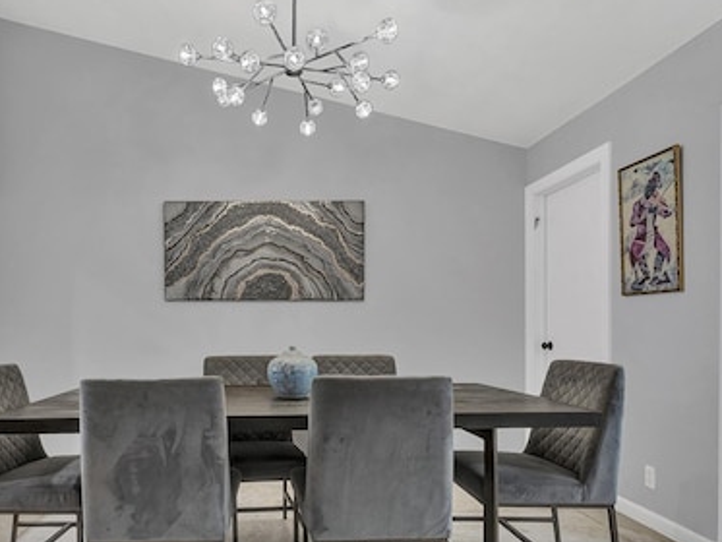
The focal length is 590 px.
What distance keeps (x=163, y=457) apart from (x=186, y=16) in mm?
3047

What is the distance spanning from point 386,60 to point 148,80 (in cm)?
175

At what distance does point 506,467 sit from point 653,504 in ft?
4.52

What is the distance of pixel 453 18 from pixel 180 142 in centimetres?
203

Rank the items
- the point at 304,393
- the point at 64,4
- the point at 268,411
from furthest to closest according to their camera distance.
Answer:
the point at 64,4, the point at 304,393, the point at 268,411

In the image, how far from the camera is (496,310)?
462 centimetres

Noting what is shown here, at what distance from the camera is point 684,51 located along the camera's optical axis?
325 cm

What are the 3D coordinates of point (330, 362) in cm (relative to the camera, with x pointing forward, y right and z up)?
(320, -18, -50)

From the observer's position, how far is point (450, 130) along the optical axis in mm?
4642

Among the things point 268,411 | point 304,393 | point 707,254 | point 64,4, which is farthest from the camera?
point 64,4

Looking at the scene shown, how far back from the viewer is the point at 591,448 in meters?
2.40

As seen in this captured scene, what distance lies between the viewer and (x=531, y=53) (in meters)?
3.60

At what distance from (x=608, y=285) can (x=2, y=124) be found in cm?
422

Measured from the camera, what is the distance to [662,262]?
3316 mm

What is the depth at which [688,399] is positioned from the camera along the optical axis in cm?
311

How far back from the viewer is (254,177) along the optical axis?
434cm

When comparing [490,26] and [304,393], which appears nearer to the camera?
[304,393]

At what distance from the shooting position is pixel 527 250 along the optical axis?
183 inches

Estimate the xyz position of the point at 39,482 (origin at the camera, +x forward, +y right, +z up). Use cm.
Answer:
(200, -121, -80)

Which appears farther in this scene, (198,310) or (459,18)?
(198,310)

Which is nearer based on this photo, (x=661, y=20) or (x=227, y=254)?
(x=661, y=20)

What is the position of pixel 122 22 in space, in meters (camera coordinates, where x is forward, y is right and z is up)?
(3.94, -1.62, 1.67)

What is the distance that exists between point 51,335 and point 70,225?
825 mm
